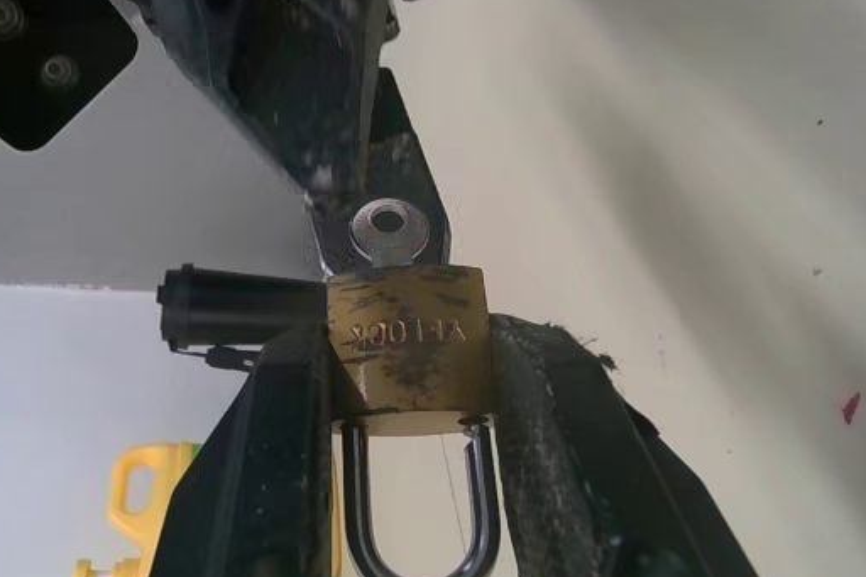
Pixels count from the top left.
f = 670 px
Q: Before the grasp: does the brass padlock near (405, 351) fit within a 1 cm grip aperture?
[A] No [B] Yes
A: [A] No
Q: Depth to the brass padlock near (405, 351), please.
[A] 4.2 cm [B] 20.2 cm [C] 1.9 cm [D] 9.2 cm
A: [D] 9.2 cm
